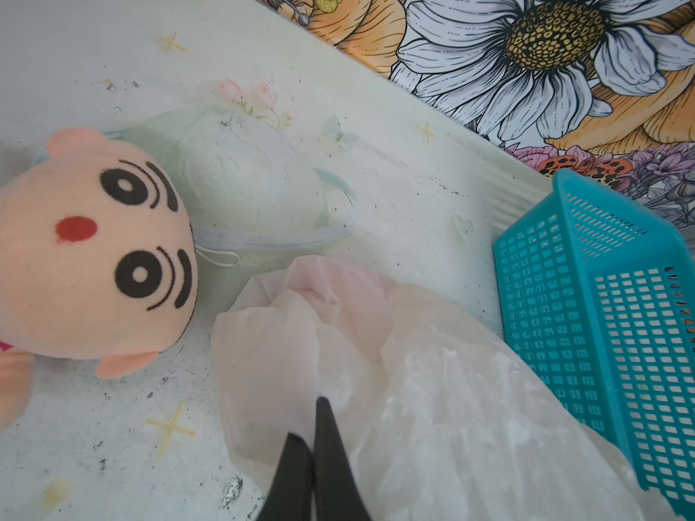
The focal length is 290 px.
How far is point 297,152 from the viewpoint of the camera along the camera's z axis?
1.013 ft

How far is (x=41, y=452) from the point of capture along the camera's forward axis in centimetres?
15.2

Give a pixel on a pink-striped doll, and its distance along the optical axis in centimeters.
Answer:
[74,252], 12.0 centimeters

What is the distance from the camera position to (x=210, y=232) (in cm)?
23.8

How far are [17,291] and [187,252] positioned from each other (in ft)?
0.240

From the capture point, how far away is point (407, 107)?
0.429 meters

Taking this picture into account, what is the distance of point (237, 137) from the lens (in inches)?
10.90

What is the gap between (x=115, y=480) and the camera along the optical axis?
0.167 metres

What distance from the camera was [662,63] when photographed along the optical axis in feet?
1.324

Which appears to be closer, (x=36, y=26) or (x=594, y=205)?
(x=36, y=26)

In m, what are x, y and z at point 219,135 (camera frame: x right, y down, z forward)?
(-0.125, -0.113, 0.267)

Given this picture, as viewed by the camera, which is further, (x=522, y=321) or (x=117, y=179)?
(x=522, y=321)

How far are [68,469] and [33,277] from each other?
12.0cm

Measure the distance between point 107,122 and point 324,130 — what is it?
0.211 m

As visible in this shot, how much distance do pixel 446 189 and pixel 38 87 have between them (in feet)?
1.425

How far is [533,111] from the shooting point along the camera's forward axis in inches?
18.71

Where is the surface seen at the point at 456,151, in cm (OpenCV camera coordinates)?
(15.8, -15.2, 45.1)

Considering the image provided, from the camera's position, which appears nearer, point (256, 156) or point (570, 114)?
point (256, 156)
